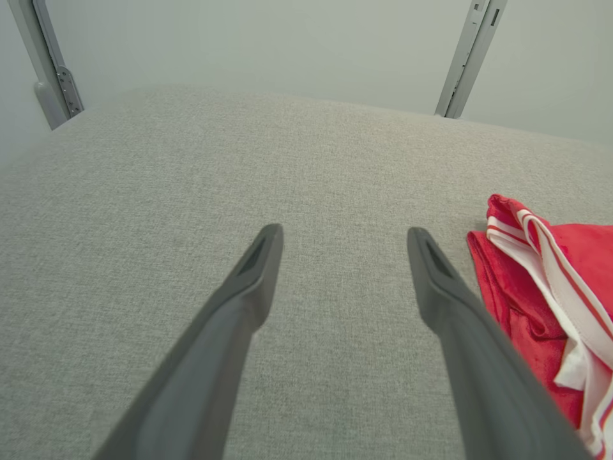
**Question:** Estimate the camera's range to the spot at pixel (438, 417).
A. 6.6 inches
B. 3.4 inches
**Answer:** A

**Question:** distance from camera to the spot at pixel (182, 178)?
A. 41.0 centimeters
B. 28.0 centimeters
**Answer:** B

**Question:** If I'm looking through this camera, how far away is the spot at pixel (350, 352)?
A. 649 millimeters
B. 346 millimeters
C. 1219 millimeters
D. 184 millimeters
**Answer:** D

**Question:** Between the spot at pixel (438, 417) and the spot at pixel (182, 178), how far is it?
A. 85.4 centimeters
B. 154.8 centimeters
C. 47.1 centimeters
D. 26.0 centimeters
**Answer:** D

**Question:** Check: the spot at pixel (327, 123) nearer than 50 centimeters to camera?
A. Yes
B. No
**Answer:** A

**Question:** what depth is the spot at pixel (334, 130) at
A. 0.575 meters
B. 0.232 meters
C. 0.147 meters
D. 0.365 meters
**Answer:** D

